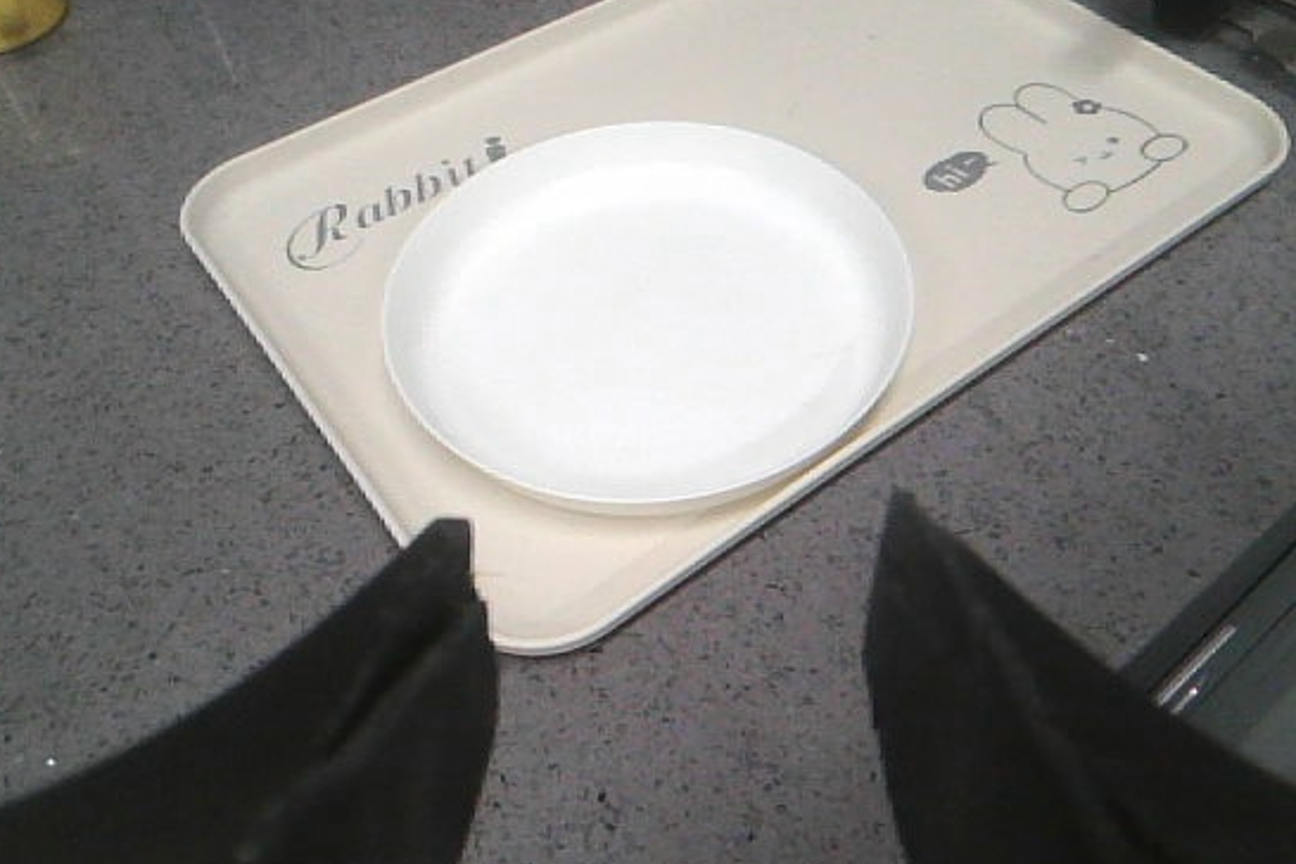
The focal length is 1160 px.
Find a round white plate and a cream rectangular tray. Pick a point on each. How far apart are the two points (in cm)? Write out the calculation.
Round white plate: pixel (649, 314), depth ~ 41.4 cm
Cream rectangular tray: pixel (1038, 148), depth ~ 47.0 cm
Offset in the image plane ~ 16.9 cm
Depth offset = 47.0 - 41.4 = 5.6 cm
Distance = sqrt(offset in the image plane**2 + depth offset**2) = sqrt(16.9**2 + 5.6**2) = 17.8 cm
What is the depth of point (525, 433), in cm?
38.1
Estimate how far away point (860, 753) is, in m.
0.309
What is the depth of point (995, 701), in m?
0.088
